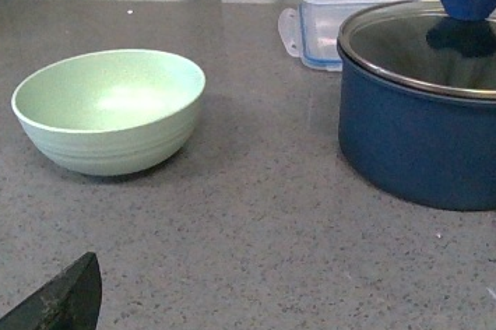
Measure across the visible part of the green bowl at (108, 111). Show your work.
Actual size: about 11.4 cm
Edges: (20, 121), (199, 105)
Apparent size = sqrt((199 - 20)^2 + (121 - 105)^2) = 180 px
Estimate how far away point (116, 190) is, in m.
0.373
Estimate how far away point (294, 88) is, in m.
0.514
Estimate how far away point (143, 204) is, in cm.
36.1
